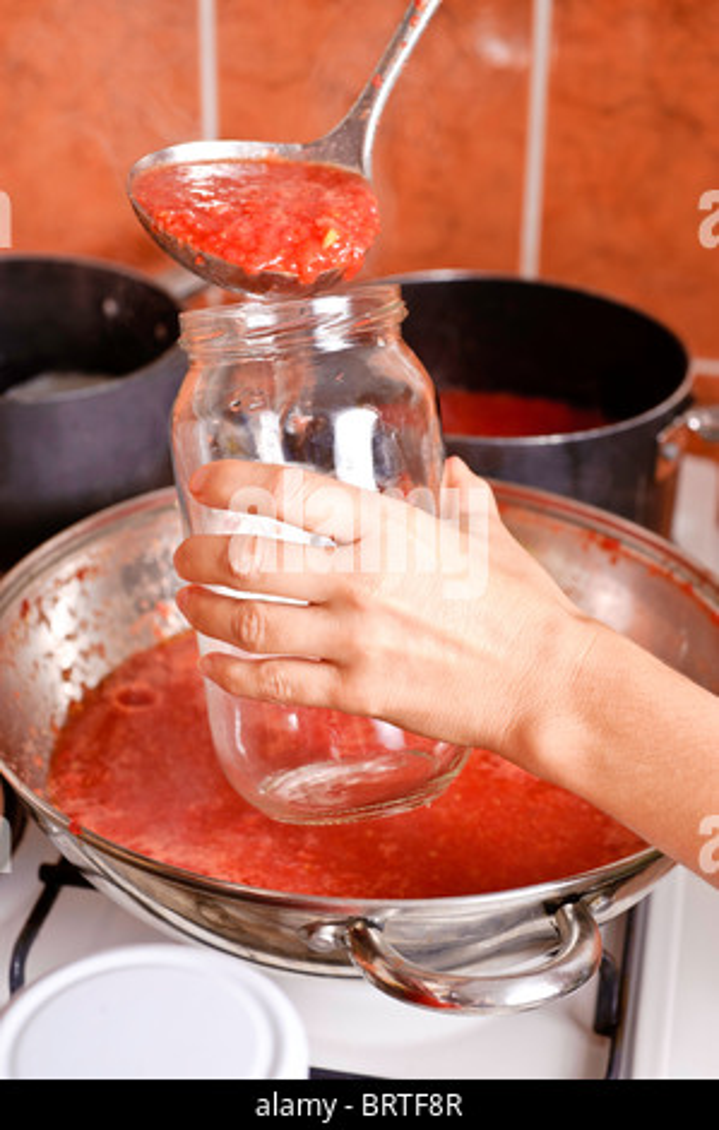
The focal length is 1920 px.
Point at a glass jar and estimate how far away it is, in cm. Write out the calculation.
Pixel: (337, 433)
Edges: (299, 299), (328, 818)
Apparent size = sqrt((328 - 299)**2 + (818 - 299)**2) = 520 px
Real size ~ 16.7 cm
Depth = focal length * real size / apparent size = 1920 * 16.7 / 520 = 61.7 cm
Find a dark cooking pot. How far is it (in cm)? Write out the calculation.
Pixel: (561, 371)
Edges: (405, 275), (676, 470)
Apparent size = sqrt((676 - 405)**2 + (470 - 275)**2) = 334 px
Real size ~ 14.6 cm
Depth = focal length * real size / apparent size = 1920 * 14.6 / 334 = 83.9 cm
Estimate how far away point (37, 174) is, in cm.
91.5
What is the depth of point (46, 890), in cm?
64.4
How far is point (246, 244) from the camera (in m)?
0.60
